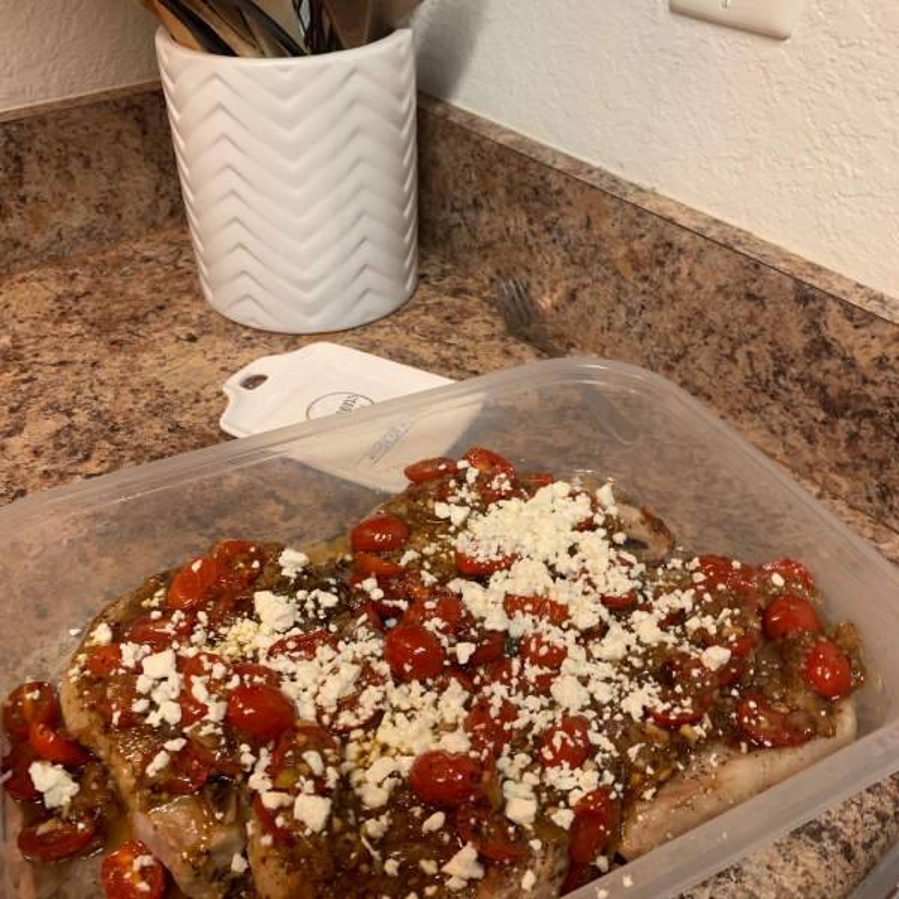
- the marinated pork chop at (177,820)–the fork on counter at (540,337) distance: 302 millimetres
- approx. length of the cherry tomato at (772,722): 28 millimetres
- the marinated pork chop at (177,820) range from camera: 449 millimetres
